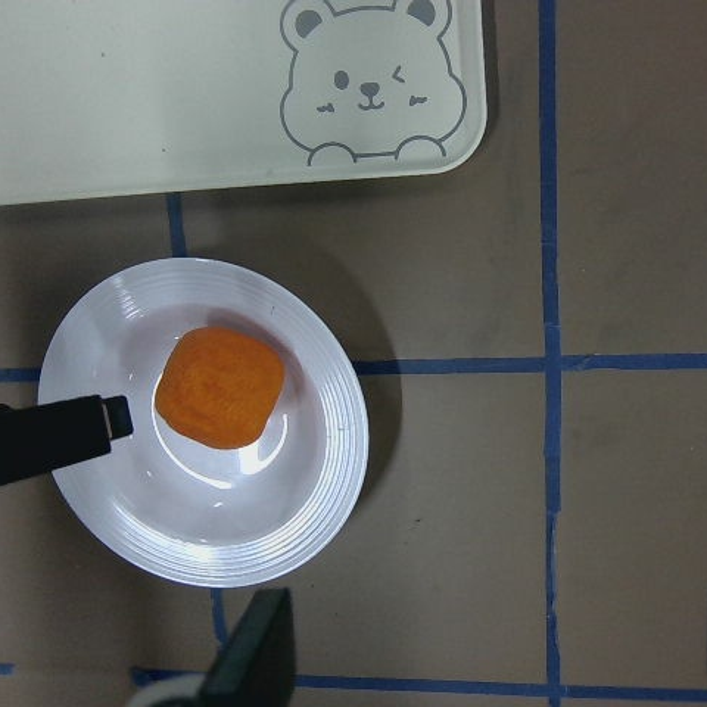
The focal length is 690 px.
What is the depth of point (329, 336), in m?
0.423
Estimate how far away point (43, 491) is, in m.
0.504
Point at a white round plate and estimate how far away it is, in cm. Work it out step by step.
Pixel: (205, 516)
Opposite edges: (172, 259), (239, 585)
Span in pixels = sqrt((239 - 172)^2 + (585 - 259)^2) = 333 px
True span: about 22.5 cm
Depth = focal length * true span / span in pixels = 690 * 22.5 / 333 = 46.6 cm
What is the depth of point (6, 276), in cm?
47.1
